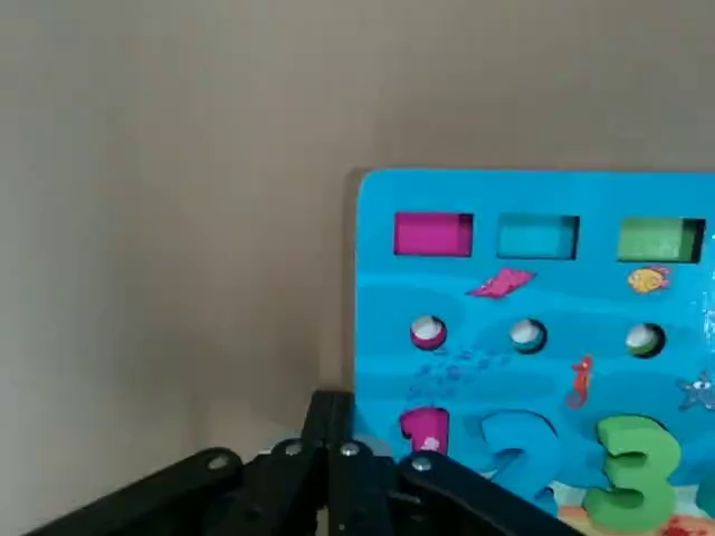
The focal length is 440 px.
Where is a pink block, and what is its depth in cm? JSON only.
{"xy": [422, 233], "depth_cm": 13.6}
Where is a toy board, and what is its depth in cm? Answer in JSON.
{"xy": [534, 306], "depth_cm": 13.6}
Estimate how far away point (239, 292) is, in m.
0.152
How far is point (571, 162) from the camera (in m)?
0.136
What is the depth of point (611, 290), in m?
0.133
